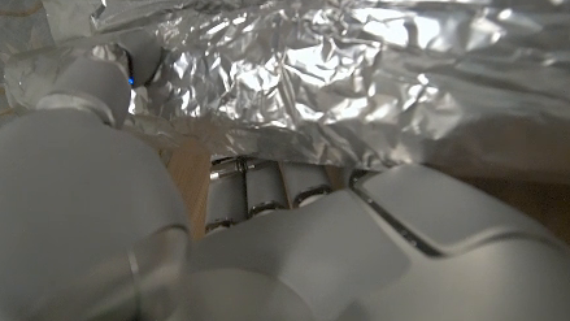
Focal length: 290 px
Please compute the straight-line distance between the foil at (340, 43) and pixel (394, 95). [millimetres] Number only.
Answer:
20
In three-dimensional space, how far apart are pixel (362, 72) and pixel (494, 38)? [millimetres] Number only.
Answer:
28
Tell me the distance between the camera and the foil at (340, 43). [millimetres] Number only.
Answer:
86
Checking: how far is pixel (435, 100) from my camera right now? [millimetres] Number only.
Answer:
80
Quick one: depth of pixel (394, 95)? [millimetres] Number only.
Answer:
83
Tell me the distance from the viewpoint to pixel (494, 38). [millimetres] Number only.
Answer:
77
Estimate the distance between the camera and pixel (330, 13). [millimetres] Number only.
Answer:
88
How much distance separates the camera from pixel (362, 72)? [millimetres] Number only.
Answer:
85
